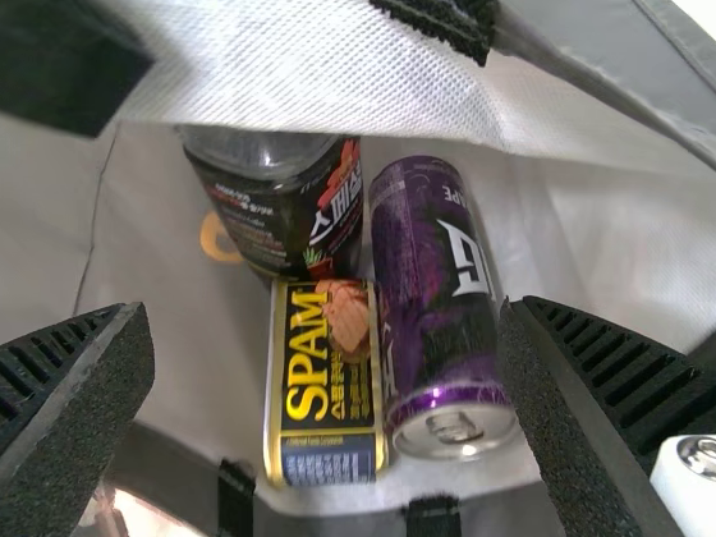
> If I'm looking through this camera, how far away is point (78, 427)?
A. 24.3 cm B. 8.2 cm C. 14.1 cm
B
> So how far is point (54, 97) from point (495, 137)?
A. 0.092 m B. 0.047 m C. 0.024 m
A
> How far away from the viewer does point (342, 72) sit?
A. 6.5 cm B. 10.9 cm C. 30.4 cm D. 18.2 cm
B
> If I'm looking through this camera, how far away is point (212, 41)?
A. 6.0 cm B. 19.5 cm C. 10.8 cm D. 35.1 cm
C
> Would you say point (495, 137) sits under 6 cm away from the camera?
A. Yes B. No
B
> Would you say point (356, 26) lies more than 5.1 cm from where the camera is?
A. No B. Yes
B
